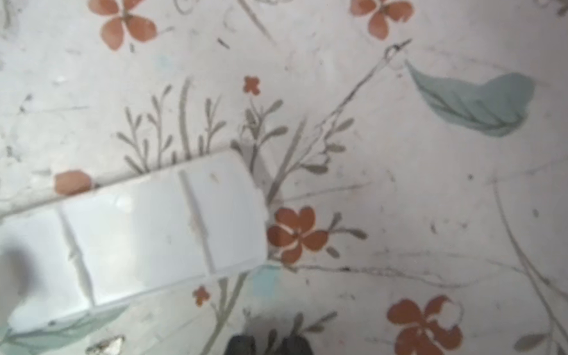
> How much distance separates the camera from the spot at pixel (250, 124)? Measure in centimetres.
That's 9.2 centimetres.
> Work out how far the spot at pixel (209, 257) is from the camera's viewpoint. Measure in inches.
I'd estimate 3.9 inches.
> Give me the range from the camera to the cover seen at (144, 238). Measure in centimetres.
9.6 centimetres from the camera.
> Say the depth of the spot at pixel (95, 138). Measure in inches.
Roughly 3.6 inches from the viewpoint.
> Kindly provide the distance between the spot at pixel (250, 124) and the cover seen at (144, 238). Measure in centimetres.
3.3 centimetres
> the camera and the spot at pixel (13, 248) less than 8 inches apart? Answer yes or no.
Yes
